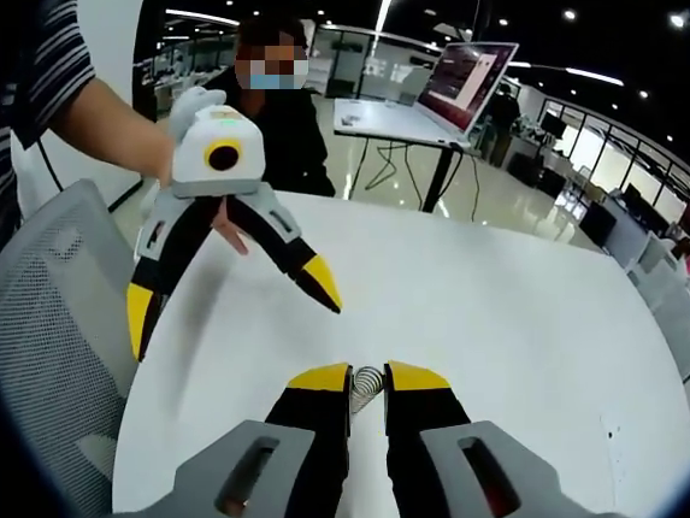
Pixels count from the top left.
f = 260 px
Q: Would you say the coils @ (370, 388) lies more than 5 cm from where the camera is?
A: Yep
Q: What's the range from the camera to point (311, 271)? Measure in centimetres. A rough figure will do.
A: Approx. 20 cm
Q: distance from point (302, 229) to the coils @ (370, 388)? Measure in centimetres. A rough figure will do.
A: Approx. 31 cm
Q: How far is point (186, 337) from me, looking through this camera? Measure in centimetres. A rough figure will do.
A: Approx. 22 cm
Q: Which one's further back, point (515, 110) or point (407, 133)?
A: Point (515, 110)
Q: What distance separates point (372, 192) from the camera? Measure in centimetres. A rough figure will do.
A: Approx. 214 cm
Q: In three-dimensional space, how far apart are point (186, 337) and point (340, 66)? Measure in centimetres. A rough figure will do.
A: Approx. 529 cm
Q: What's the camera's distance to point (302, 229)? Measure in centimetres. A rough figure will do.
A: Approx. 39 cm
